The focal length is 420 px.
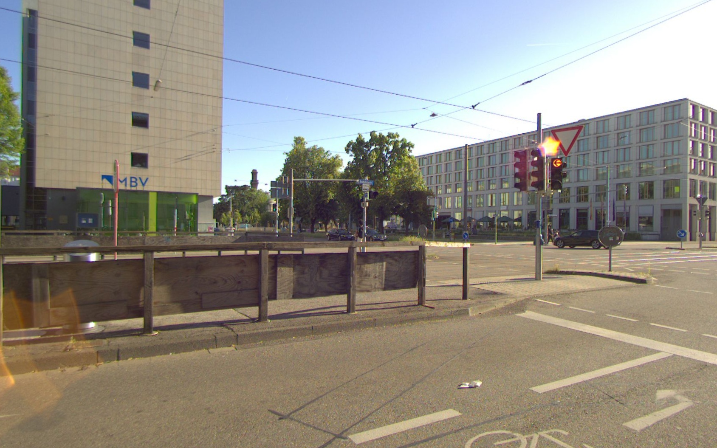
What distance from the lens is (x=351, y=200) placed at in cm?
7129

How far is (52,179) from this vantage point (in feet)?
105

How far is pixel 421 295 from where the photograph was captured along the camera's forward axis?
7638 mm

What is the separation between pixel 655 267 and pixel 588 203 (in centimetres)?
7043

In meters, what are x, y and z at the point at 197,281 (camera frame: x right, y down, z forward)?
(-2.06, 0.71, 5.28)

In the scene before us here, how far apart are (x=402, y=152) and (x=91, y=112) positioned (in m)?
44.3

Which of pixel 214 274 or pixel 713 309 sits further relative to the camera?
pixel 713 309

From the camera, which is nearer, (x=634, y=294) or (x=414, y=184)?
(x=634, y=294)

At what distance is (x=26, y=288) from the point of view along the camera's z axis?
437 cm

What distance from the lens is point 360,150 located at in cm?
6727

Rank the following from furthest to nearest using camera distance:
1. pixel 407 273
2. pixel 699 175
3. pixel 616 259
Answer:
pixel 699 175
pixel 616 259
pixel 407 273

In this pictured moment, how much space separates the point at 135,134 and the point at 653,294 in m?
37.3

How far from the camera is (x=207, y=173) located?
126 feet

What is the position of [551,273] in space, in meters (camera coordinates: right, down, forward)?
(5.54, 1.37, 12.13)

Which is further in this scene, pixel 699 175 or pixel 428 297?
pixel 699 175

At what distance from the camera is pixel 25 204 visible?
4213cm

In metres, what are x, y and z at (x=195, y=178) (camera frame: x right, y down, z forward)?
(-14.85, -4.01, 37.73)

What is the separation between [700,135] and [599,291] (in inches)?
3416

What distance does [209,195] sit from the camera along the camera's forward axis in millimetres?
38669

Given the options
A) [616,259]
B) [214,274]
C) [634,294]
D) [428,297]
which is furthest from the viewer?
[616,259]

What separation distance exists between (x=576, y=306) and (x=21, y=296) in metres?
8.34

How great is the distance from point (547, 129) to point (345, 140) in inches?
2236

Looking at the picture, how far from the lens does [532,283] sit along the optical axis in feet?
33.9
